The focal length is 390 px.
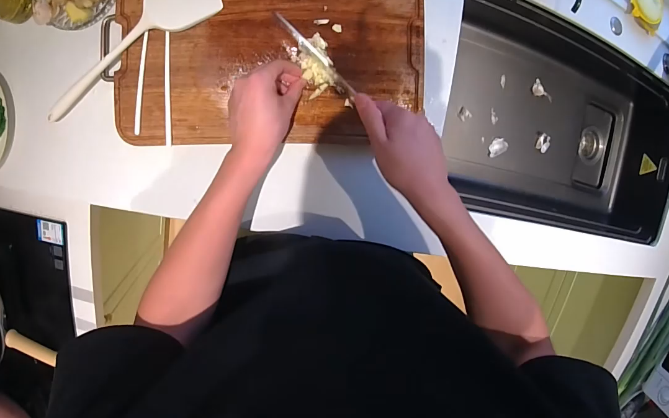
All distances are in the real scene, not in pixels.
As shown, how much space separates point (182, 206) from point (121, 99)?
183 mm

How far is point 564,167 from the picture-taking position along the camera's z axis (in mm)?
867

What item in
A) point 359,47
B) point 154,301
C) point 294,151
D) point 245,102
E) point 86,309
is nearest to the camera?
point 154,301

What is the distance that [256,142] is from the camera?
419 mm

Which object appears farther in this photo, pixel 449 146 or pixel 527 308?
pixel 449 146

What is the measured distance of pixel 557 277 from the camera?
1.231 m

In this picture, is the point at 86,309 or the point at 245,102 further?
the point at 86,309

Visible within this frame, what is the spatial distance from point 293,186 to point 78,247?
446 millimetres

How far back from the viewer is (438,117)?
1.865 ft

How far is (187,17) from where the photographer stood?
44.0 centimetres

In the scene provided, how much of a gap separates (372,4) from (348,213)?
312 mm

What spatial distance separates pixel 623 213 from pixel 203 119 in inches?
44.22

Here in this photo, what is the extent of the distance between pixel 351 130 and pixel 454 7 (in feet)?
0.847

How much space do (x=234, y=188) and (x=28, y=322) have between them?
650 mm

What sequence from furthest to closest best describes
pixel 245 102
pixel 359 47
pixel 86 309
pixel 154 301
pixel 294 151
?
pixel 86 309
pixel 294 151
pixel 359 47
pixel 245 102
pixel 154 301

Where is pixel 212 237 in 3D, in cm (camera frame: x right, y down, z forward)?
(-13.0, 3.0, 39.7)

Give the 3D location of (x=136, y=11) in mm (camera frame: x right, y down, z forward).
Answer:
(-272, -280, 435)

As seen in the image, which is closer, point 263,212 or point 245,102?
point 245,102

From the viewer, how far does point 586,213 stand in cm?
90.6

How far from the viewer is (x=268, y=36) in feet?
1.553

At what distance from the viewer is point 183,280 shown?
0.379 m

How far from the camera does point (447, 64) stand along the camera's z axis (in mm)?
540

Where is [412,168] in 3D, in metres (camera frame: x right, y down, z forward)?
(0.081, -0.041, 0.391)
